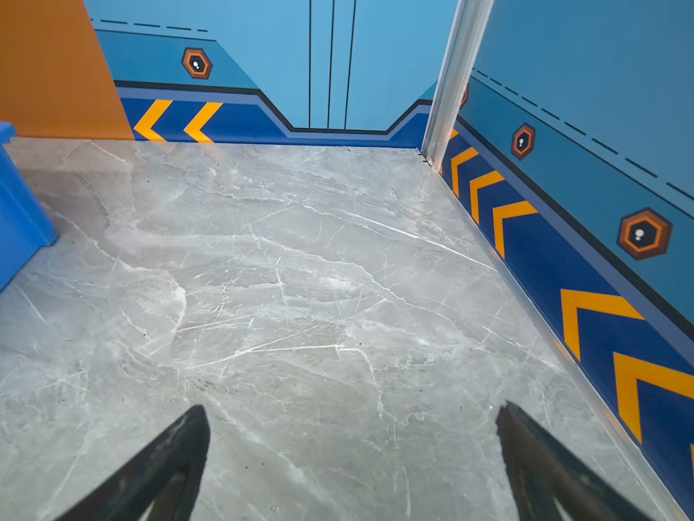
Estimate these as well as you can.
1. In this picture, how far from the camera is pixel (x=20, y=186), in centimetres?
29.4 centimetres
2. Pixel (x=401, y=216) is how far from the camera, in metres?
0.435 metres
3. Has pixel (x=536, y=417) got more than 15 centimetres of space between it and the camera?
yes
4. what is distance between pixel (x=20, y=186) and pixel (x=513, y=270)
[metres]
0.605 metres
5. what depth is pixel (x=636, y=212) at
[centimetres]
27.7 centimetres
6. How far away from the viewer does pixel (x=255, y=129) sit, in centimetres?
57.3 centimetres
